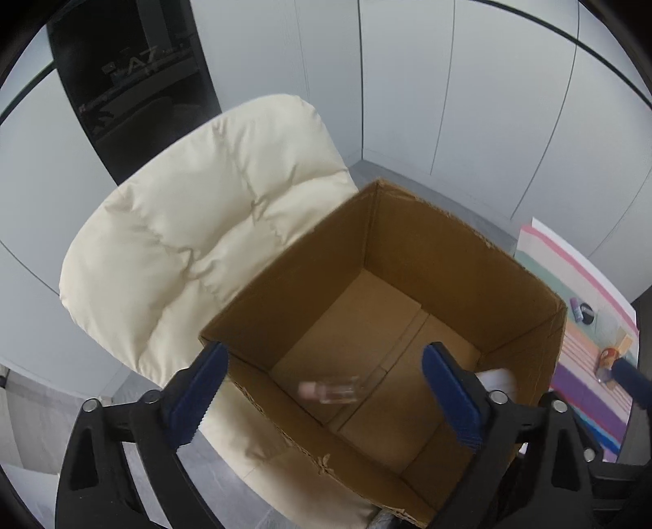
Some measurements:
[request] Give me the depth of the spot at (128, 335). Round it.
[reply] Around 25cm
[request] So how far away from us is the spot at (339, 423) in this picture? Round it.
[reply] Around 34cm
[request] Tell me: the spot at (259, 231) or the spot at (356, 236), which is nearer the camera?
[reply] The spot at (356, 236)
[request] More than 20cm between the camera and the spot at (258, 139)? Write 1 for yes and 0 for no.
[reply] 1
[request] Under 210cm from the camera, the spot at (372, 110)? Write 1 for yes and 0 for no.
[reply] 1
[request] Along the viewing direction, how far away is the spot at (172, 179)? Round it.
[reply] Around 29cm
